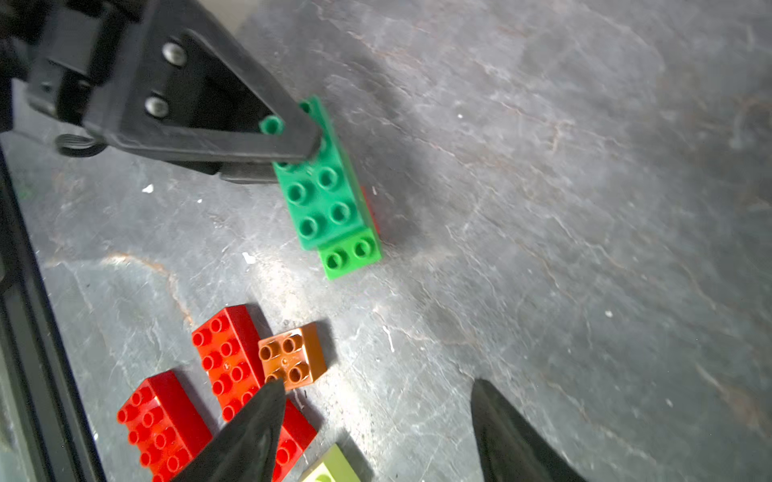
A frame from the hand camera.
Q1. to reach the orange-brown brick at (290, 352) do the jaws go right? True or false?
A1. False.

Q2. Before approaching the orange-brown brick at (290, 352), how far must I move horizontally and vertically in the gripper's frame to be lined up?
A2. Shift 54 mm left and 40 mm down.

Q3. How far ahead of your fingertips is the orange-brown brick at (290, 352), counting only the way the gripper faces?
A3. 54 mm or so.

